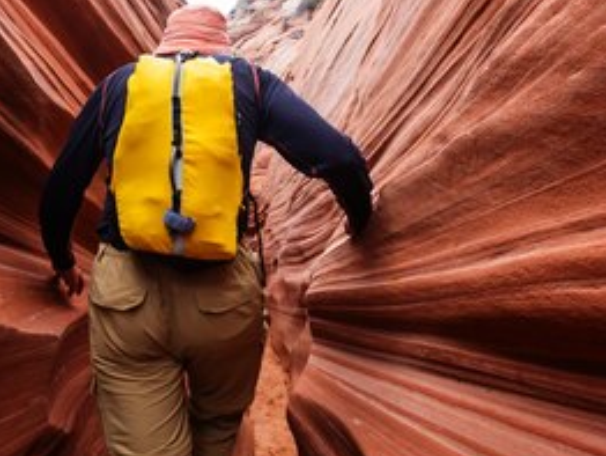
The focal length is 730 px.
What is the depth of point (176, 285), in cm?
183.6
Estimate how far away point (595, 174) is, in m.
1.221
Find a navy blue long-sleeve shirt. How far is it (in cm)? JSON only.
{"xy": [250, 128], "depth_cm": 180.3}
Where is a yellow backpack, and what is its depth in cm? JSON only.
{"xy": [179, 158], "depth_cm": 170.4}
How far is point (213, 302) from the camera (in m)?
1.845
